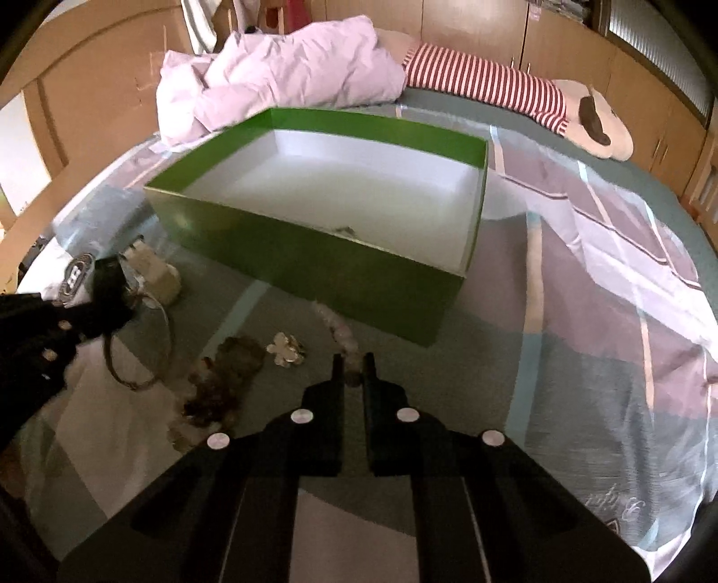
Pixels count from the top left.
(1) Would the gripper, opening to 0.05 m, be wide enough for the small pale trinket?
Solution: yes
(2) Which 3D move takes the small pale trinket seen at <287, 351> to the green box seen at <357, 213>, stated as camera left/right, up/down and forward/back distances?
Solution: right: 0.044 m, up: 0.111 m, forward: 0.094 m
